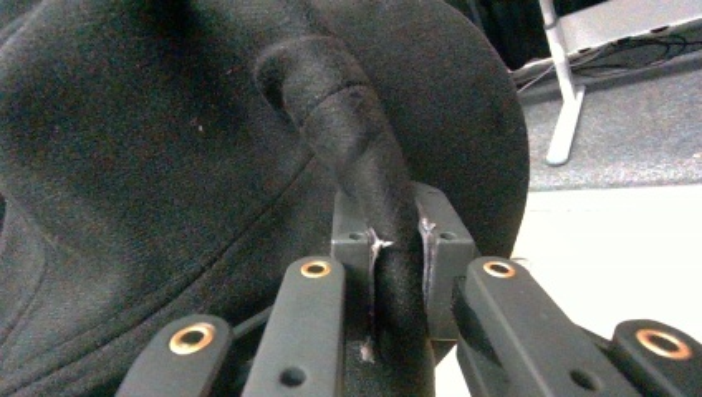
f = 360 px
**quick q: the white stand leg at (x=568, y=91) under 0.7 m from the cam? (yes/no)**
no

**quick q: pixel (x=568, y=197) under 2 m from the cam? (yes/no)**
yes

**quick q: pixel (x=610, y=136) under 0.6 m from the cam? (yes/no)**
no

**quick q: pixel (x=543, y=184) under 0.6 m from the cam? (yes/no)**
no

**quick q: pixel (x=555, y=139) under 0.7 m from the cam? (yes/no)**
no

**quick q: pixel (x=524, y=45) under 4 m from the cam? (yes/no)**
yes

